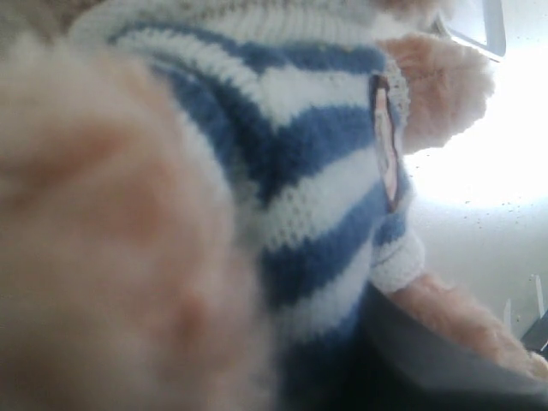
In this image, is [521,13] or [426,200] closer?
[426,200]

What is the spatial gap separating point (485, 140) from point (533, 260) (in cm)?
17.7

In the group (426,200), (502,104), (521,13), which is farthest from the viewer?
(521,13)

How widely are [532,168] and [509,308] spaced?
205mm

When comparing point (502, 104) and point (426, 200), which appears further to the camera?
point (502, 104)

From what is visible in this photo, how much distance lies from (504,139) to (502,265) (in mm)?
147

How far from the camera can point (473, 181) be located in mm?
413

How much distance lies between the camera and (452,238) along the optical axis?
36.8 centimetres

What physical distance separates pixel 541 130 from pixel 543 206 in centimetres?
11.2

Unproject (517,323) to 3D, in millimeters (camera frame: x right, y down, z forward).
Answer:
(260, 145, 452)

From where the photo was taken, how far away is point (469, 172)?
0.408m

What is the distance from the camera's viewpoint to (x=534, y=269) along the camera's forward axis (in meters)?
0.510

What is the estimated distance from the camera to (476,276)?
0.393 metres

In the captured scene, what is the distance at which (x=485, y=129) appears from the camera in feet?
1.472

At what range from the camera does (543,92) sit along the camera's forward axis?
626 millimetres

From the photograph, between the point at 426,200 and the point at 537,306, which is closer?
the point at 426,200

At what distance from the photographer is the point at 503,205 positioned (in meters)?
0.460

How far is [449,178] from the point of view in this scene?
1.236ft

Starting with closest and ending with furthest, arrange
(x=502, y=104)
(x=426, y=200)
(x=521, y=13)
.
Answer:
(x=426, y=200) → (x=502, y=104) → (x=521, y=13)

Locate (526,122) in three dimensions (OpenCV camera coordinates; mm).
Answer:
(329, -84, 552)

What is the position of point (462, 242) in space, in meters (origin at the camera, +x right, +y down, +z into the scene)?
(0.171, 0.051, 0.382)

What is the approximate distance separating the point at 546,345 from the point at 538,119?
0.303 metres

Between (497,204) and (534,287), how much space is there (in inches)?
5.25
